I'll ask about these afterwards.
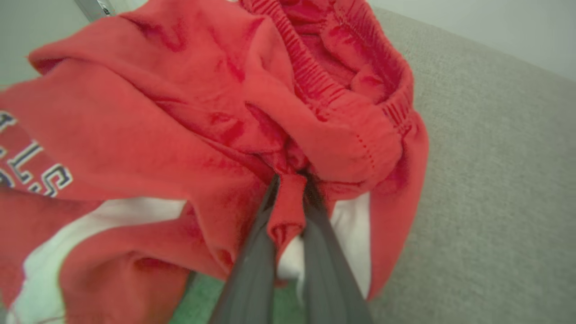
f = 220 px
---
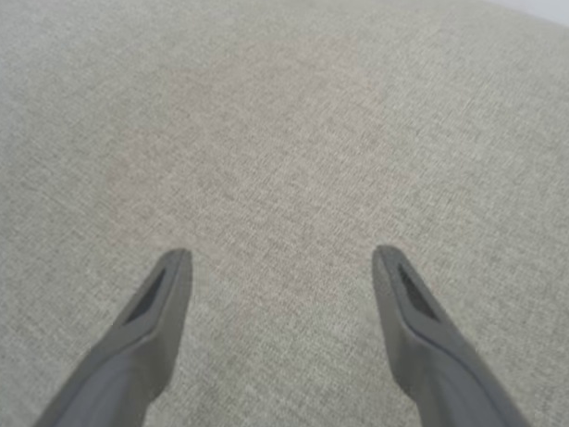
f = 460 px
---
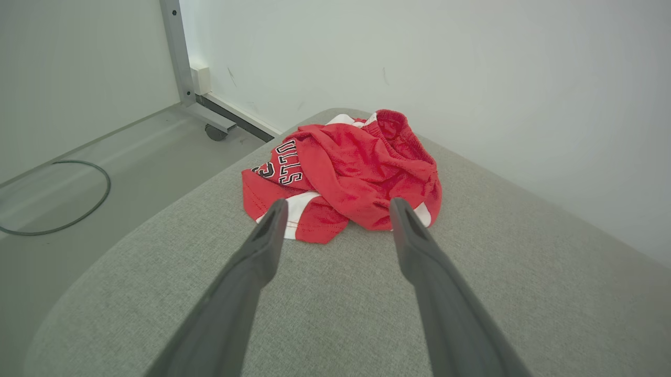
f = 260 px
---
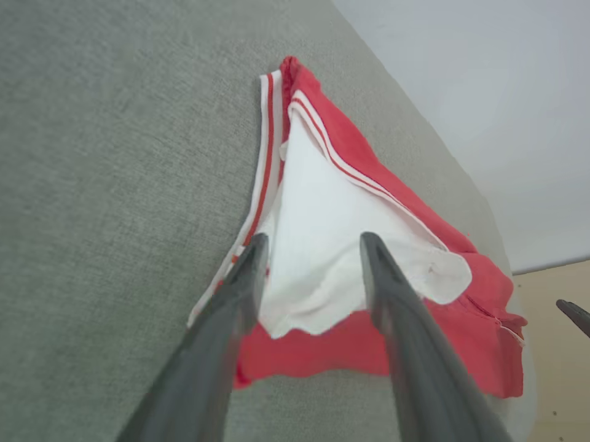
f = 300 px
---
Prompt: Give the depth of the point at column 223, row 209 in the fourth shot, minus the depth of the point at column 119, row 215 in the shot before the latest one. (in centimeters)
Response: -43 cm

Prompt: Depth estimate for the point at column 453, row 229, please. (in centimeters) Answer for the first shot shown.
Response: 9 cm

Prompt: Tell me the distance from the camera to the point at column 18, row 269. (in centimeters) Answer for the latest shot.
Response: 10 cm

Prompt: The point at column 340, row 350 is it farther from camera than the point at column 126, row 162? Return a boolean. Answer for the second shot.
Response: false

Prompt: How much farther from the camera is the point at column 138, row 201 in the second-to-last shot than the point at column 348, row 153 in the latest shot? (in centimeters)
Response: 40 cm

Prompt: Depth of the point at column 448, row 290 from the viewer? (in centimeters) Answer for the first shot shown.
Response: 8 cm

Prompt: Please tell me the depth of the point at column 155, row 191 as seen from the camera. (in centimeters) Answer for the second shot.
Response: 19 cm

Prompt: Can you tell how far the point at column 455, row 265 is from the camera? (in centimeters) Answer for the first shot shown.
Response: 9 cm

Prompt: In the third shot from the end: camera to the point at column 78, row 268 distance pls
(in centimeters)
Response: 17 cm

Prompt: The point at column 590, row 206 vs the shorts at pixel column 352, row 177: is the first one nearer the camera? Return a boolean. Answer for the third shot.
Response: false

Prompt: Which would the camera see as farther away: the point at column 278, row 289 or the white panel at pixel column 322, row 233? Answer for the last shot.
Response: the white panel at pixel column 322, row 233

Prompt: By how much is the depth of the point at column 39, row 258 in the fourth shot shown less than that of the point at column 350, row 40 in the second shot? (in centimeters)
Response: 15 cm

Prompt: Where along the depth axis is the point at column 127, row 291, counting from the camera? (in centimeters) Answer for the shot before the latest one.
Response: 19 cm

